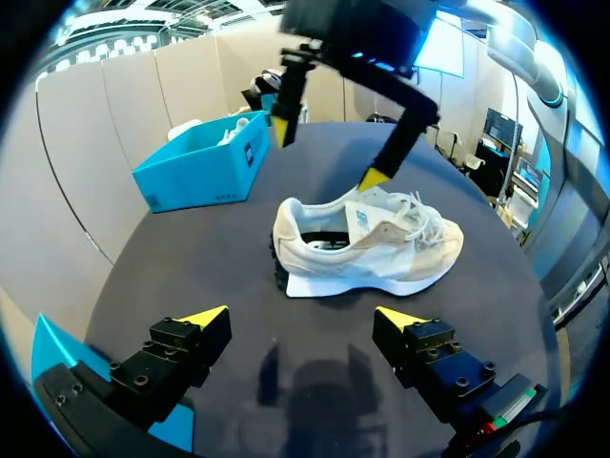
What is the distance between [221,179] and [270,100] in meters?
1.62

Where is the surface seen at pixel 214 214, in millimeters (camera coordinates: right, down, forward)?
(-194, -44, 415)

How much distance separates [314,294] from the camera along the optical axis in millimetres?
254

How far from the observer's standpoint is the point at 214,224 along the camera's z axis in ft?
1.28

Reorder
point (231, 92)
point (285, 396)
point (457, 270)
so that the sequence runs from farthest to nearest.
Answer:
point (231, 92) → point (457, 270) → point (285, 396)

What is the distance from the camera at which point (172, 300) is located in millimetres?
266

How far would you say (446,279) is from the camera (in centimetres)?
25.2

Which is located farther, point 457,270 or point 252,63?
point 252,63

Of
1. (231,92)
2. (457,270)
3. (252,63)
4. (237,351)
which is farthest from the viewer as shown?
(231,92)

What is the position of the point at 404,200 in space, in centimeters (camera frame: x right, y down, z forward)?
(13.2, -4.3, 23.7)

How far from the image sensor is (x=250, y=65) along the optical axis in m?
1.73

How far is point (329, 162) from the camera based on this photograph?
0.54 meters

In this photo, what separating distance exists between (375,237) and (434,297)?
151 mm

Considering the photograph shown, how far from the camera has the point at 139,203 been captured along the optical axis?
4.800ft

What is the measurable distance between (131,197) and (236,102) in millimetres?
1721

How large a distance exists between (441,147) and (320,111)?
4.687ft

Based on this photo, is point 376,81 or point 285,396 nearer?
point 376,81

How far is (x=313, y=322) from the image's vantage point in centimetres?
23.6

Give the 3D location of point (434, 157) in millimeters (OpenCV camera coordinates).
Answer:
(455, -264, 556)

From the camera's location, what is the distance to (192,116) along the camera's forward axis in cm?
188.6

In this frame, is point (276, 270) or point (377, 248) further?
point (276, 270)

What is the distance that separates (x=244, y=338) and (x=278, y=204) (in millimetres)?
272

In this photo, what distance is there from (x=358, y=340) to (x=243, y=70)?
2.76m
